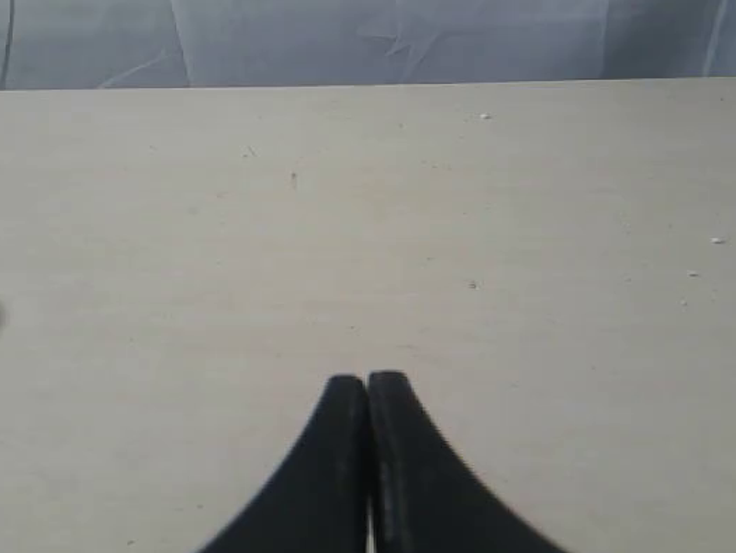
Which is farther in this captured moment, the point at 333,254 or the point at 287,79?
the point at 287,79

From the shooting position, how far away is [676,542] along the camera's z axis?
0.280 m

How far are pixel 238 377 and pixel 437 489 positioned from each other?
0.285 metres

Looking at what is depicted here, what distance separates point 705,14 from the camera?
0.680 m

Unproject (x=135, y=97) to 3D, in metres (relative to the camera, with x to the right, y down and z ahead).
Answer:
(-0.218, -0.168, 0.639)

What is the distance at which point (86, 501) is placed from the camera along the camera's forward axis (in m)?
0.301

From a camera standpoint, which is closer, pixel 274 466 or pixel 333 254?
pixel 274 466

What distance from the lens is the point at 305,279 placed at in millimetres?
416

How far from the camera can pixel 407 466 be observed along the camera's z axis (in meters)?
0.086

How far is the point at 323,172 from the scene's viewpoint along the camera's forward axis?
1.695 ft

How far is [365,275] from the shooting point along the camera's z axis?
418 mm

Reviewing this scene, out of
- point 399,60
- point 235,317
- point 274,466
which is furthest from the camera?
point 399,60

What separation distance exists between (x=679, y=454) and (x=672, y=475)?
0.041 feet

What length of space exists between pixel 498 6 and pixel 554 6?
5.5 centimetres

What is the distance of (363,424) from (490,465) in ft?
0.744

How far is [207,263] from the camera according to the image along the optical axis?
17.01 inches

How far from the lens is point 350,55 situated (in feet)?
2.394

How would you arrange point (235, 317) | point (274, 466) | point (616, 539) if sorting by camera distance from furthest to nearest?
point (235, 317)
point (274, 466)
point (616, 539)

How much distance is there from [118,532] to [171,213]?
24.4 centimetres

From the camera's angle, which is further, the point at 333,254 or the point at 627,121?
the point at 627,121

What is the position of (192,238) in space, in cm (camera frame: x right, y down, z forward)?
(-11.6, -2.5, 45.5)

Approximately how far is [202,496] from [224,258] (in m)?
0.172

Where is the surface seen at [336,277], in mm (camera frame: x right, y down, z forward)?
(-19, 1, 417)
